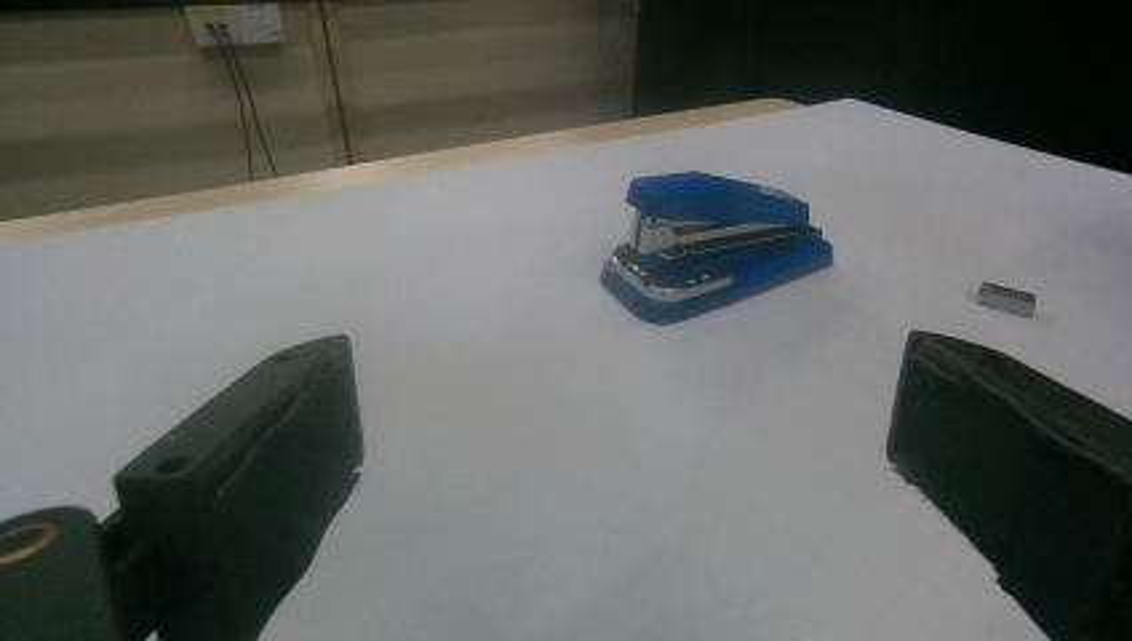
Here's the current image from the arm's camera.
Prompt: Does the blue stapler span less than 1 inch in width? (yes/no)
Response: No.

Prompt: In this gripper camera view, is the blue lid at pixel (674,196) too wide to fit between fingers that open to 2.1 inches? (yes/no)
Response: No.

